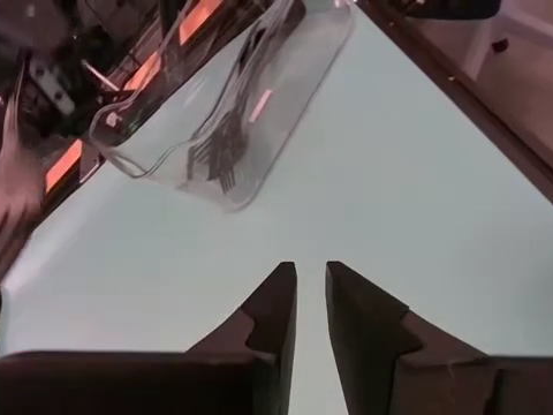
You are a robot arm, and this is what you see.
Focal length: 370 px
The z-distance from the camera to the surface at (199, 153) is 35 centimetres.
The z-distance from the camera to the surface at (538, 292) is 19 centimetres.
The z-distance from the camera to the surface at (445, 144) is 25 centimetres.
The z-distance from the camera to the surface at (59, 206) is 61 centimetres.
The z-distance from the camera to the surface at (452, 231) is 23 centimetres.
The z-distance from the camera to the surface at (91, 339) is 43 centimetres.
